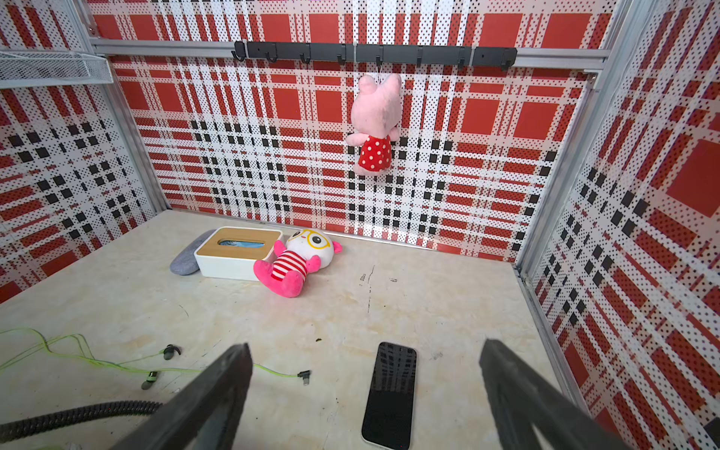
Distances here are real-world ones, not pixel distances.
**Measure the straight-line distance from the spot at 465,146 to the spot at 590,319.**
About 40.8 centimeters

**Please determine how far apart the spot at 350,426 and the spot at 612,236 are.**
About 52.4 centimeters

**What distance is there between the spot at 633,224 and the spot at 539,246?**
About 25.8 centimeters

**How far does the camera sit from the spot at 345,130?**
About 66.4 centimeters

**Where along the depth axis is the spot at 612,236, counting from the camera?**
About 43.5 centimeters

**Looking at this photo, what's the depth of the spot at 590,319?**
About 46.1 centimeters

**How much distance separates the camera from the spot at 539,246?**
About 64.7 centimeters

